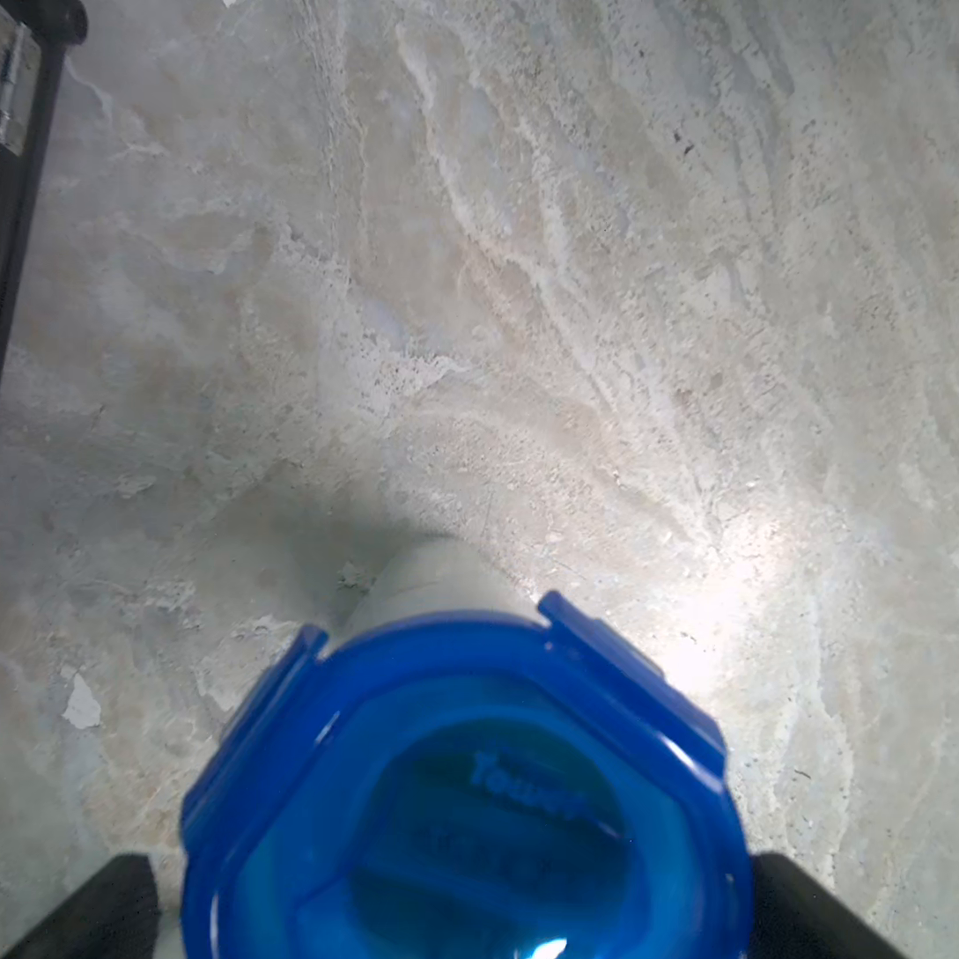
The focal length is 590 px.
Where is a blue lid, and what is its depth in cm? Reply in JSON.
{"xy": [579, 893], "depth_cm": 9.3}
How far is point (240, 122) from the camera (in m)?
0.208
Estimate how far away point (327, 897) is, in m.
0.096
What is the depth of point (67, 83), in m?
0.204
